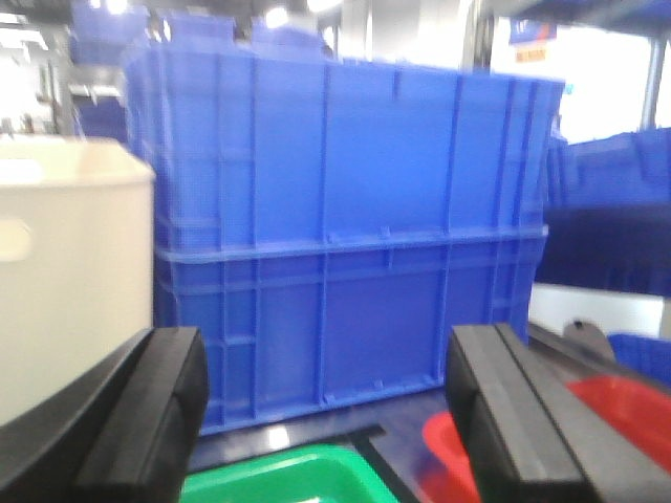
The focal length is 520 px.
Report the depth value at the point at (578, 165). Give it in mm.
Answer:
893
Tell me the distance from the viewpoint to the point at (254, 276). Give it in mm.
Answer:
447
Can you tell how far the point at (30, 468) is from the camera (mm)?
Answer:
63
How far does the camera sit from the point at (506, 424) (mm)?
Answer:
81
distance the point at (30, 468) and the point at (506, 424)
Give it in mm.
Answer:
67
Camera-to-point at (412, 320) range (mm)?
Answer:
530
Can you estimate how far the point at (112, 266) is from the point at (412, 320) (mm)?
Answer:
298
